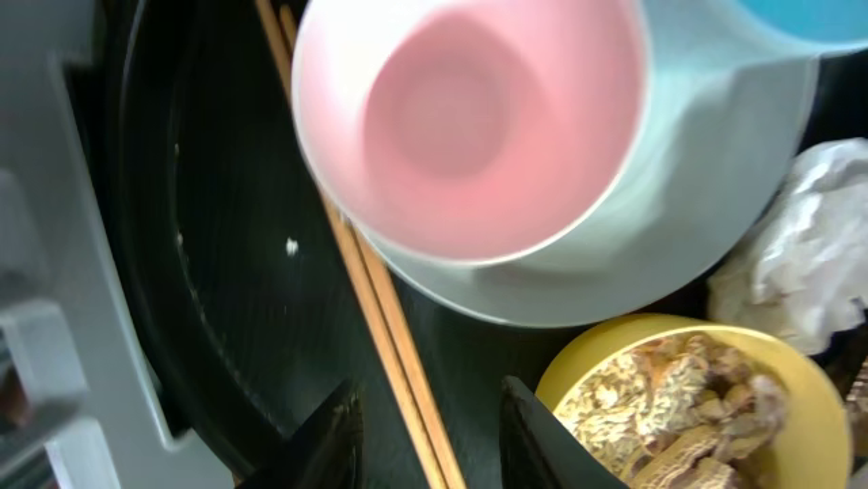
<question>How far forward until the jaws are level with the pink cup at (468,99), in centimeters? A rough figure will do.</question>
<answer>11 cm or so.</answer>
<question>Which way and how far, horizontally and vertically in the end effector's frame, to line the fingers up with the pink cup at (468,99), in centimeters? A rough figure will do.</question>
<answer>It's 1 cm right and 5 cm up in the gripper's frame.</answer>
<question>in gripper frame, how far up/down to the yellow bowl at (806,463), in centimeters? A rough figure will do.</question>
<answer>Move 8 cm down.</answer>
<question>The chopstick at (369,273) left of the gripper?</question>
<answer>Yes.</answer>
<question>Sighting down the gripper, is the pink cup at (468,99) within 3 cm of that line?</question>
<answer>No.</answer>
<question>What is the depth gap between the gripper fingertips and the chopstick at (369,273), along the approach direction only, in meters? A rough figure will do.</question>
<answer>That'd be 0.09 m.</answer>
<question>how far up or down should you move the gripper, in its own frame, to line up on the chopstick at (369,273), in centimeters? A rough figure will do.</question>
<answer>You'd move 2 cm down.</answer>
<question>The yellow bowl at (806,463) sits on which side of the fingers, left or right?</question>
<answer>Right, judging by the image.</answer>
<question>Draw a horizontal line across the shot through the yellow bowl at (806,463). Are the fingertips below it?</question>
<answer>No.</answer>
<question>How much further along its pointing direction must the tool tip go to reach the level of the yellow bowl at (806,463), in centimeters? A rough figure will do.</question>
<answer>About 5 cm.</answer>
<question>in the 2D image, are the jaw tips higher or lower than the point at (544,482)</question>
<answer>The jaw tips are higher in the 2D image.</answer>
